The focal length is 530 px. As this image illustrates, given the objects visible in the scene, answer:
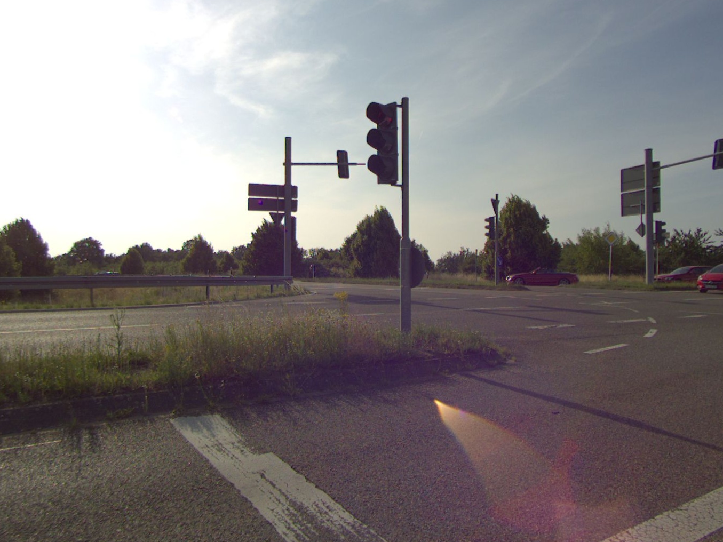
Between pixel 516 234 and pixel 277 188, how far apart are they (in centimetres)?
2735

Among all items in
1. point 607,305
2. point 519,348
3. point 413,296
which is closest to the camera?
point 519,348

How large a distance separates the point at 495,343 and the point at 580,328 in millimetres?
3479

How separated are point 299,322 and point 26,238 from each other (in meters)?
56.2

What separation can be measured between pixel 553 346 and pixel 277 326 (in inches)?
187

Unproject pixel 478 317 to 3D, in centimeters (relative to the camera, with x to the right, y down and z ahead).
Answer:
(273, 104, 1275)

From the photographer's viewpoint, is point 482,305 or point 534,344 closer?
point 534,344

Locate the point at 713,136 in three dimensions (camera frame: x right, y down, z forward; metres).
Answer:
(17.21, -6.39, 27.39)

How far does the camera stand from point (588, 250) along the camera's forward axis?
63.6 m

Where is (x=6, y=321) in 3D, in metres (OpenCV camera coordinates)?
(-6.86, 0.96, 9.59)

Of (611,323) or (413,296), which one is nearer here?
(611,323)

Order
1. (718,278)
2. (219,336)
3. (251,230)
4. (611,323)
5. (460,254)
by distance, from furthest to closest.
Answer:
(460,254), (251,230), (718,278), (611,323), (219,336)

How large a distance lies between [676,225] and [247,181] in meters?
68.1

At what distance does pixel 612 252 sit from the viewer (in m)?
63.3

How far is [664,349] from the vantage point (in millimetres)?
9021

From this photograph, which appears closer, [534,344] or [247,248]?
[534,344]

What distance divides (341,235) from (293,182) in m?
44.6

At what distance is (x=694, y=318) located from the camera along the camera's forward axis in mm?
13807

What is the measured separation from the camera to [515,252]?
4680 cm

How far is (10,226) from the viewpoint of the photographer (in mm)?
50623

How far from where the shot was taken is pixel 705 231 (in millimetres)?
74138

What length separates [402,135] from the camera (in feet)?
26.1

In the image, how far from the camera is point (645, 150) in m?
30.1
